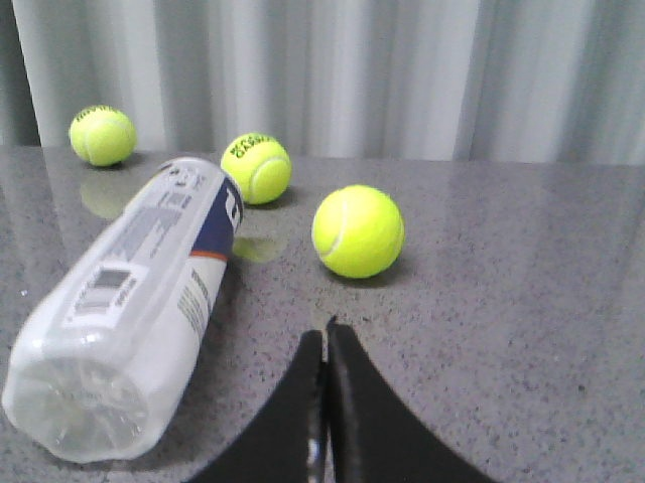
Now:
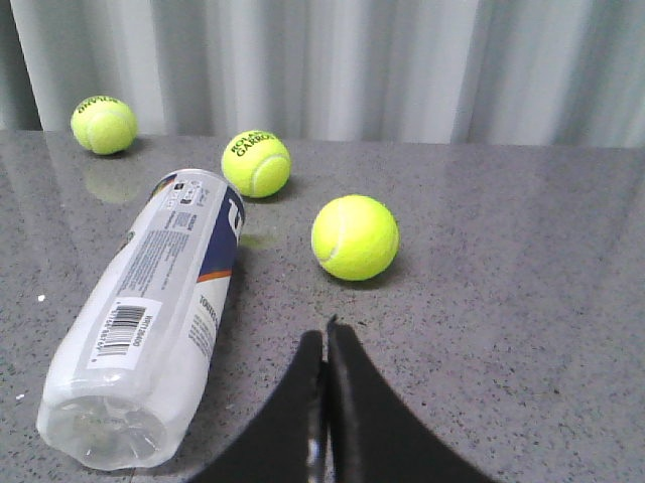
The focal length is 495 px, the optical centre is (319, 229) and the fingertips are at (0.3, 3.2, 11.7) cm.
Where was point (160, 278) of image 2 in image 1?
[149, 248]
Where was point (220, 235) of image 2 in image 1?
[215, 219]
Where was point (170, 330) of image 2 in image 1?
[157, 296]
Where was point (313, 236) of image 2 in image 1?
[314, 232]
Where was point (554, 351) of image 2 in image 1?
[576, 348]
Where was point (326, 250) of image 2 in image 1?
[327, 241]
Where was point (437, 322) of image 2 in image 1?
[447, 319]
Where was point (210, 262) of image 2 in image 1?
[204, 240]
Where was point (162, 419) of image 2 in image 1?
[144, 391]
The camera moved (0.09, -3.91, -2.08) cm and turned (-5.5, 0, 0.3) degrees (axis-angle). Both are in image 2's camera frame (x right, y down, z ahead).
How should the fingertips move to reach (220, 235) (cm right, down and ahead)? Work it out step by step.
In image 1: (215, 219)
Lens distortion: small
With the camera's turn undone = (215, 219) rotated by (5.5, 0, -0.3) degrees = (214, 172)
Parallax in y = 172 - 235 = -63 px
Pixels from centre = 172 - 229 = -57 px
Depth = (focal length * move down - pixels from centre * move ahead) / parallax = (495 * (-3.91) - (-57) * (-2.08)) / (-63) = (-1935.45 - 118.56) / (-63) = -2054.01 / (-63) = 32.6 cm
Right of the camera = (x - centre x) * depth / focal length = (220 - 319) * 32.6 / 495 = -6.5 cm
Down from the camera = (y - centre y) * depth / focal length = (235 - 229) * 32.6 / 495 = 0.4 cm
From the fingertips = (right, down, depth) - fingertips = (-6.5, 0.4, 32.6) - (0.3, 3.2, 11.7) = (-6.8, -2.8, 20.9) cm
Would closing now pinch that exact spot? no
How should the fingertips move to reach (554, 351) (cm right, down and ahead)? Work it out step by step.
In image 1: (576, 348)
Lens distortion: small
With the camera's turn undone = (576, 348) rotated by (5.5, 0, -0.3) degrees = (572, 297)
Parallax in y = 297 - 351 = -54 px
Pixels from centre = 297 - 229 = 68 px
Depth = (focal length * move down - pixels from centre * move ahead) / parallax = (495 * (-3.91) - 68 * (-2.08)) / (-54) = (-1935.45 - (-141.44)) / (-54) = -1794.01 / (-54) = 33.2 cm
Right of the camera ~ 15.7 cm
Down from the camera ~ 8.1 cm
From the fingertips = (right, down, depth) - fingertips = (15.7, 8.1, 33.2) - (0.3, 3.2, 11.7) = (15.4, 4.9, 21.5) cm
Would closing now pinch that exact spot? no
